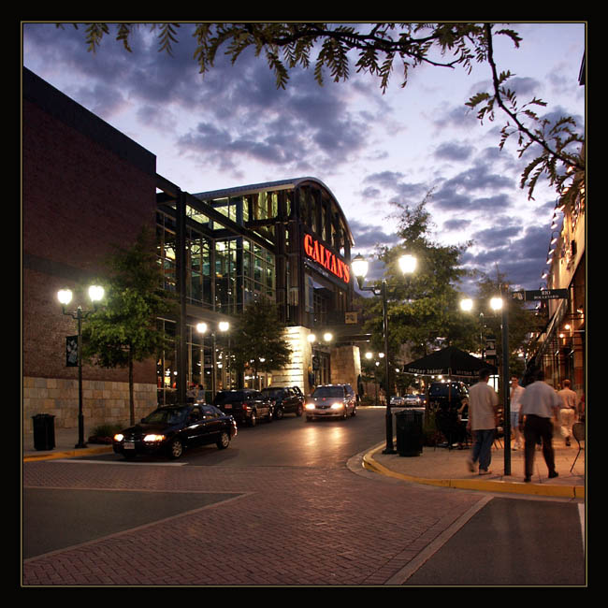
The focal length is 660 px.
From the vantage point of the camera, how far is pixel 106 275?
79.2ft

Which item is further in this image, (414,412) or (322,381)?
(322,381)

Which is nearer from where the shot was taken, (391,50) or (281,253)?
(391,50)

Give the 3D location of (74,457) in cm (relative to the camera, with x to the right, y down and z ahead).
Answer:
(-636, 426, 1819)

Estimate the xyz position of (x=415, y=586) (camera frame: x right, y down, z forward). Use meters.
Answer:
(0.88, 2.22, 5.17)

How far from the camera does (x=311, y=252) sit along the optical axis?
55.7m

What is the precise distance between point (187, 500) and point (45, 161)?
18.2 m

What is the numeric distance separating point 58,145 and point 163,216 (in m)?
11.3

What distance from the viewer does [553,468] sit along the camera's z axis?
11.2 metres

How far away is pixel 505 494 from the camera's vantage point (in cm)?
1066

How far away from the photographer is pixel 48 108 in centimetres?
2495

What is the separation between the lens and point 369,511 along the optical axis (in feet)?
30.9

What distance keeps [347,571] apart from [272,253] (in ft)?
154

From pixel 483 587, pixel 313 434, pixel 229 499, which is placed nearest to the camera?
pixel 483 587

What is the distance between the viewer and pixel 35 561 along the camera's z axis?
6.69 metres

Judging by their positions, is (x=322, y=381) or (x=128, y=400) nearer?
(x=128, y=400)

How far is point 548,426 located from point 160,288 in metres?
16.6

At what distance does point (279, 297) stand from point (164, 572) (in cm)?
4616

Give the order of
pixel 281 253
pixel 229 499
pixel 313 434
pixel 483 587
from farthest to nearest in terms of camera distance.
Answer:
pixel 281 253
pixel 313 434
pixel 229 499
pixel 483 587

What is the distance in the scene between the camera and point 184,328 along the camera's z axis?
3522 cm

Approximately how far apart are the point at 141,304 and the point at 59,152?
756cm

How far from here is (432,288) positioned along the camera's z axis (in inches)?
1303

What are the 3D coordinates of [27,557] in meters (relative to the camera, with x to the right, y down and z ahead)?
(-2.93, 2.68, 6.96)
